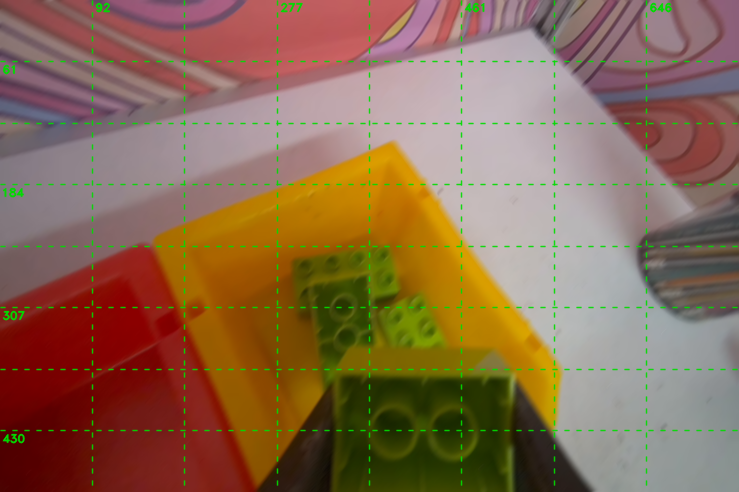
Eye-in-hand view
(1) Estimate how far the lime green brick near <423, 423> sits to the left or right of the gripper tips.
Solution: Right 3 mm
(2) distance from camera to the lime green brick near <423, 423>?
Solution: 85 mm
